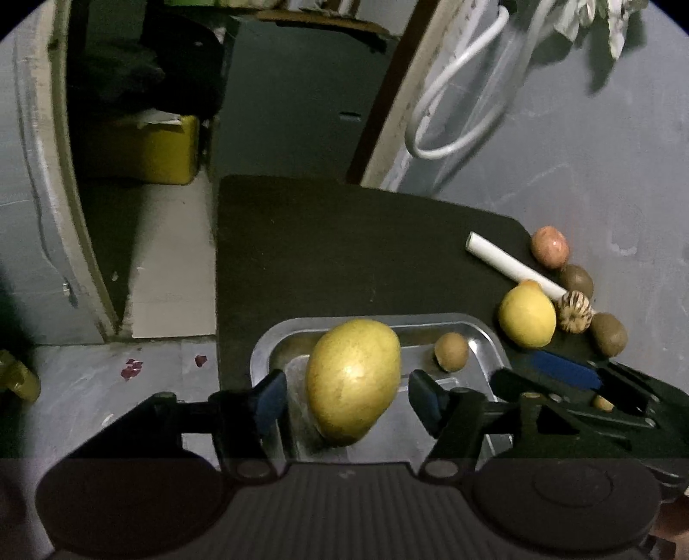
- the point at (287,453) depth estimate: 163 mm
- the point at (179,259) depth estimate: 1106 mm
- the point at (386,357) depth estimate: 160 mm
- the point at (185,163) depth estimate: 1261 mm
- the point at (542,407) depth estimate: 86 mm
